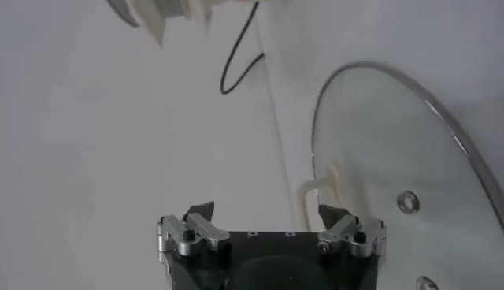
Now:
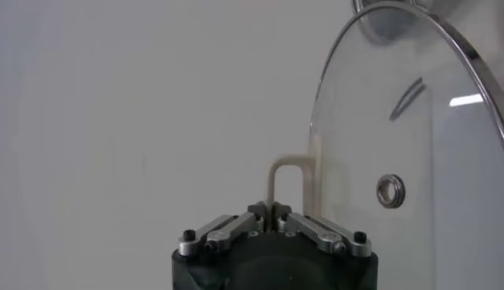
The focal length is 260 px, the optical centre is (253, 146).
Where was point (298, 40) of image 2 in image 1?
[145, 42]
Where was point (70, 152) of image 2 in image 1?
out of view
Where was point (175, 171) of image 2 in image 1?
[44, 177]
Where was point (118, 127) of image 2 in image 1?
out of view
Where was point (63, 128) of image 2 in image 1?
out of view
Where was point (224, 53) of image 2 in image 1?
[77, 61]
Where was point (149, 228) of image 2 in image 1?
[24, 238]
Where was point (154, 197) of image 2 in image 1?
[26, 206]
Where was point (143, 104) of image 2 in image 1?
[0, 118]
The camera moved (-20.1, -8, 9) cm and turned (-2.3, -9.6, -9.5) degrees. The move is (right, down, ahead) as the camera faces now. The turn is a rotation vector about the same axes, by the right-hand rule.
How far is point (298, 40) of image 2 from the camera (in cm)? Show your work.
Same point in image 1: (145, 42)
Lens distortion: small
Without the rotation = (145, 42) rotated by (2.3, 9.6, 9.5) degrees = (210, 23)
Parallax in x = 210 - 298 = -88 px
Pixels from centre = 210 - 253 = -43 px
Depth = (focal length * move right - pixels from centre * move ahead) / parallax = (260 * (-20.1) - (-43) * 9) / (-88) = (-5226 - (-387)) / (-88) = -4839 / (-88) = 55.0 cm
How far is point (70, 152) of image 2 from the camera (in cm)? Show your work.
Same point in image 1: out of view, so can't triangulate
Estimated depth ≈ 57.3 cm
